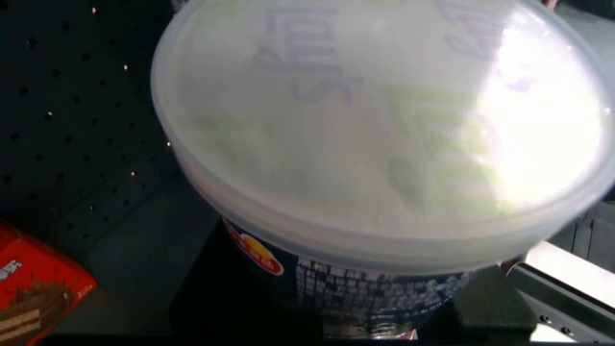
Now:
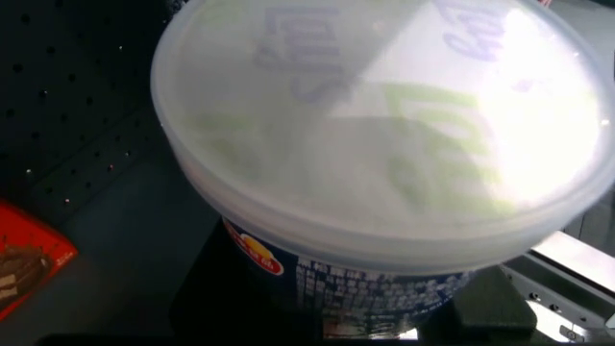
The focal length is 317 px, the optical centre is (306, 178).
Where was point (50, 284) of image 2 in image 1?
[71, 316]
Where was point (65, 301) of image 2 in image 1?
[85, 333]
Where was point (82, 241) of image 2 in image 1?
[100, 273]
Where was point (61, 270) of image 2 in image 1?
[81, 302]
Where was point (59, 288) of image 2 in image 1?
[79, 321]
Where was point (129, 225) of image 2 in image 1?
[145, 256]
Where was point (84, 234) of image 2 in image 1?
[102, 266]
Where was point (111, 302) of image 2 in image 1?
[130, 333]
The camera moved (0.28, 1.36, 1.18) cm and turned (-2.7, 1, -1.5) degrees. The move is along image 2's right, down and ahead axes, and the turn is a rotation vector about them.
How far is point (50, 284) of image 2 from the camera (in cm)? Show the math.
Match in image 1: (71, 316)
Lens distortion: small
With the camera's turn undone = (71, 316) rotated by (2.7, -1, 1.5) degrees = (64, 294)
Parallax in x = 64 - 50 = 14 px
Pixels from centre = 64 - 306 = -242 px
Depth = (focal length × move right - pixels from centre × move ahead) / parallax = (317 × 0.28 - (-242) × 1.18) / 14 = (88.76 - (-285.56)) / 14 = 374.32 / 14 = 26.7 cm
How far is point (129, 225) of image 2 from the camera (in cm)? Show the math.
Match in image 1: (145, 256)
Lens distortion: small
With the camera's turn undone = (145, 256) rotated by (2.7, -1, 1.5) degrees = (138, 237)
Parallax in y = 237 - 225 = 12 px
Pixels from centre = 237 - 178 = 59 px
Depth = (focal length × move down - pixels from centre × move ahead) / parallax = (317 × 1.36 - 59 × 1.18) / 12 = (431.12 - 69.62) / 12 = 361.5 / 12 = 30.1 cm
